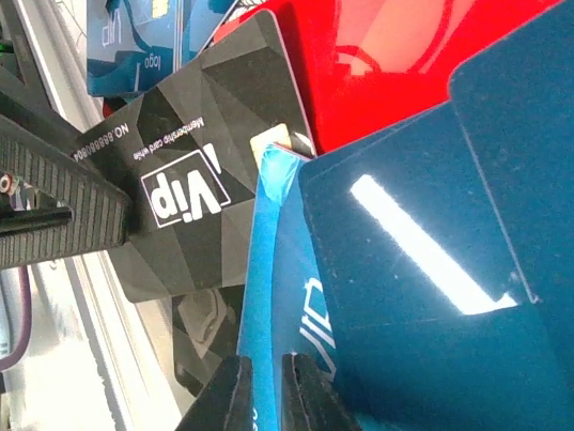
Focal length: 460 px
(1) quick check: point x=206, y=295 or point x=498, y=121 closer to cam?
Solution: Point x=498, y=121 sits closer.
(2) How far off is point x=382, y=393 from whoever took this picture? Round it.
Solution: Approximately 8 centimeters.
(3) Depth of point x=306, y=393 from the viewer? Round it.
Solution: Depth: 7 centimeters.
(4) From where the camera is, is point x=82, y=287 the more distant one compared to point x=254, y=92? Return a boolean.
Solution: True
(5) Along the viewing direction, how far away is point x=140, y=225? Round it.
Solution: 13 centimeters, roughly.
